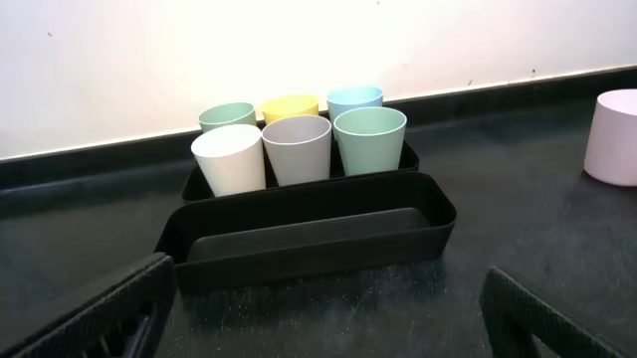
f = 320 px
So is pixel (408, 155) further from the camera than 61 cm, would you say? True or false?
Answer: false
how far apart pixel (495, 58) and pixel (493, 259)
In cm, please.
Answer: 35.7 cm
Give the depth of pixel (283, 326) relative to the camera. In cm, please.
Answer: 25.1 cm
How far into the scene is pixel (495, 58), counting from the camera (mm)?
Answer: 494 mm
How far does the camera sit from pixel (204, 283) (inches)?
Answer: 11.0 in
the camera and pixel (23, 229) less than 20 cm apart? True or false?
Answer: false
